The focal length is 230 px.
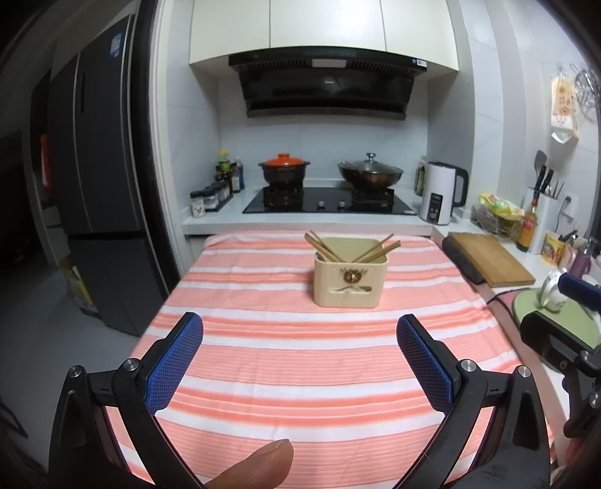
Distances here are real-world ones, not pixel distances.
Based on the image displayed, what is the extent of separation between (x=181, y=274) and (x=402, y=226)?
93.4 cm

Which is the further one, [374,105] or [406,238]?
[374,105]

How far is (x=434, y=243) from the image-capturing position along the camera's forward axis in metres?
0.785

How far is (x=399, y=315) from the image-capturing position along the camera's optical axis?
1.603ft

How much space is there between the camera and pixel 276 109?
107.9 centimetres

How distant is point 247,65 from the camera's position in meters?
0.778

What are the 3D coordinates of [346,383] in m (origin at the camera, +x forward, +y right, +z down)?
(0.349, 0.084, 0.234)

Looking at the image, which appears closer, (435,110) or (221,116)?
(435,110)

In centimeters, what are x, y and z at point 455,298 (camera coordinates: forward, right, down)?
(50.2, 41.6, 13.1)

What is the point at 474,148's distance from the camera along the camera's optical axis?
72.2cm

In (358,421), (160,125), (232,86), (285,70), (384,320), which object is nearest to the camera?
(358,421)

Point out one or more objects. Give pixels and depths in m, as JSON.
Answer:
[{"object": "striped tablecloth", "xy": [301, 376], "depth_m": 0.367}, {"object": "cream utensil holder", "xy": [351, 277], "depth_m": 0.479}]

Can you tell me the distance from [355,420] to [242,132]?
140.7cm

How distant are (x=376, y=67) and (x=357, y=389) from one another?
1200 mm

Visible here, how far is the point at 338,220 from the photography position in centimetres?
85.7

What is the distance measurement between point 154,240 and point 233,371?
72.8cm

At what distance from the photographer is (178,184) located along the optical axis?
83.3 cm

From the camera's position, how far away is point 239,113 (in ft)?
3.844
